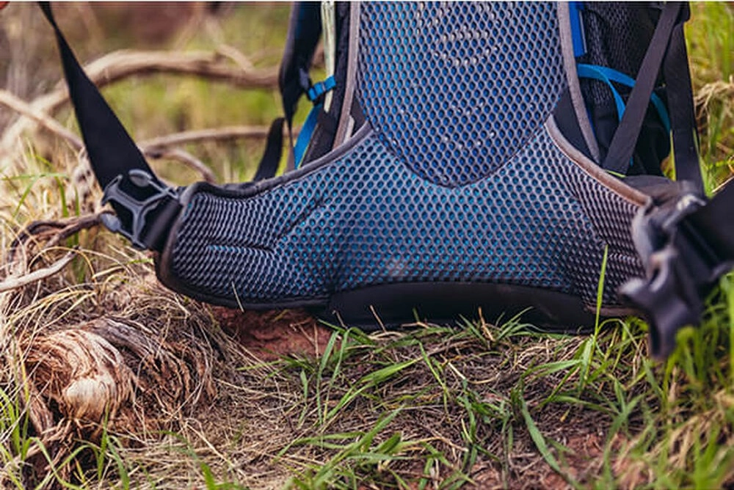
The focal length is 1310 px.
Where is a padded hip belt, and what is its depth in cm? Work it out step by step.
Location: (404, 232)
Endpoints: (169, 240), (627, 225)
Size in pixels = sqrt((627 - 169)^2 + (240 - 225)^2) = 458 px
Real size: about 33.6 cm
Distance = focal length * real size / size in pixels = 1310 * 33.6 / 458 = 96.1 cm
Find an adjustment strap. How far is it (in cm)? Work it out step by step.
Location: (682, 111)
Endpoints: (673, 27), (701, 194)
Size in pixels = sqrt((701 - 673)^2 + (194 - 27)^2) = 169 px
Real size: about 12.4 cm
Distance = focal length * real size / size in pixels = 1310 * 12.4 / 169 = 96.1 cm
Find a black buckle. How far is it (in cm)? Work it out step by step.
Location: (671, 271)
Endpoints: (663, 357), (678, 199)
Size in pixels = sqrt((678 - 663)^2 + (357 - 199)^2) = 159 px
Real size: about 9.2 cm
Distance = focal length * real size / size in pixels = 1310 * 9.2 / 159 = 75.8 cm
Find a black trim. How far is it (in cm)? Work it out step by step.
Location: (456, 304)
Endpoints: (318, 311), (593, 311)
Size in pixels = 593 - 318 = 275 px
Real size: about 20.4 cm
Distance = focal length * real size / size in pixels = 1310 * 20.4 / 275 = 97.2 cm
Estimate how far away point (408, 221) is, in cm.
97.1
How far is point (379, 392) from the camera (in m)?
0.927
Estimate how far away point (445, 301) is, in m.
0.975
